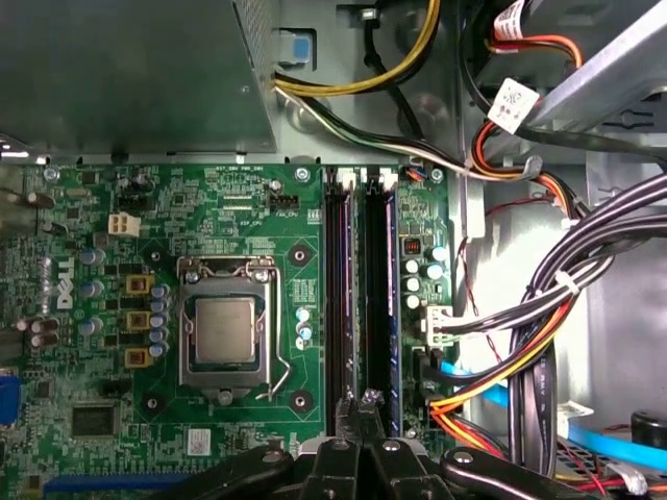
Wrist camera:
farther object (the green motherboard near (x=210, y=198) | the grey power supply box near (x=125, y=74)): green motherboard
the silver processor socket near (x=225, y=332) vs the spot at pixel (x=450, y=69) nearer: silver processor socket near (x=225, y=332)
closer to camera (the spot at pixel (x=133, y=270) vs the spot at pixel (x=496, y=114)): spot at pixel (x=496, y=114)
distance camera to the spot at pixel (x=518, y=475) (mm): 91
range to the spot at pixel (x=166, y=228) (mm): 217
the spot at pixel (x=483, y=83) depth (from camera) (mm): 230
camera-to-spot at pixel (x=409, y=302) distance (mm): 207
